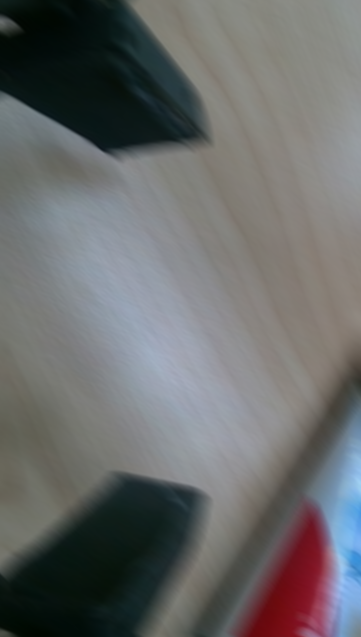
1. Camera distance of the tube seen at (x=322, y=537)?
14.3 centimeters
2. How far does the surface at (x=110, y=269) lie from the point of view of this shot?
12.2 centimeters
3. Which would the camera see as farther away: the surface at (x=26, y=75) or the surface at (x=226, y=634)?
the surface at (x=226, y=634)
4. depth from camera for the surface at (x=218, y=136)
13.3 centimeters
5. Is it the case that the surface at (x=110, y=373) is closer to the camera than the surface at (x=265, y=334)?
yes
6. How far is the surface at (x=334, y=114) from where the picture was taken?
15.4 centimeters
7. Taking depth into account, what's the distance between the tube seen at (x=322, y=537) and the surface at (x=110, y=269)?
11.5 centimeters
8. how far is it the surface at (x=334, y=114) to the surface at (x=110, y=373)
13.1 centimeters
